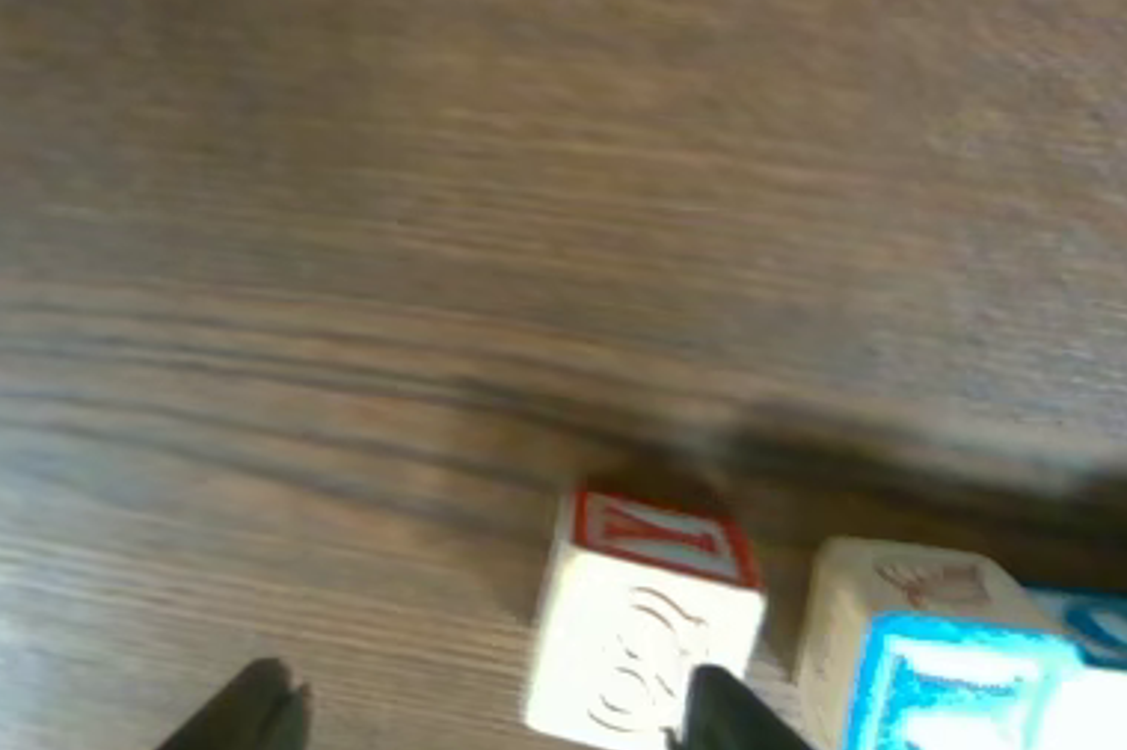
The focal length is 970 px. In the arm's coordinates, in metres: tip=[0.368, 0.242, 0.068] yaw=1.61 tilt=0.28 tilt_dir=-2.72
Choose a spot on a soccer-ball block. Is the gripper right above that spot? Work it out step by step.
Soccer-ball block: at (653, 594)
Going straight down, the gripper lands at: (531, 485)
Error right in the image ≈ 0.020 m
Error up in the image ≈ -0.008 m
Image right, in the arm's axes = (cos(yaw), sin(yaw)) = (cos(1.61), sin(1.61)) = (-0.039, 0.999)
Image up, in the arm's axes = (-sin(yaw), cos(yaw)) = (-0.999, -0.039)
Move = error right · image right + error up · image up = 0.020 · (-0.039, 0.999) + (-0.008) · (-0.999, -0.039) = (0.007, 0.020) m
Target = tip + move = (0.368, 0.242) + (0.007, 0.020) = (0.375, 0.262) m
Distance to move = √(0.007² + 0.020²) = 0.021 m
Lined up (within 0.02 m)? 0.021 ≥ 0.02, so no
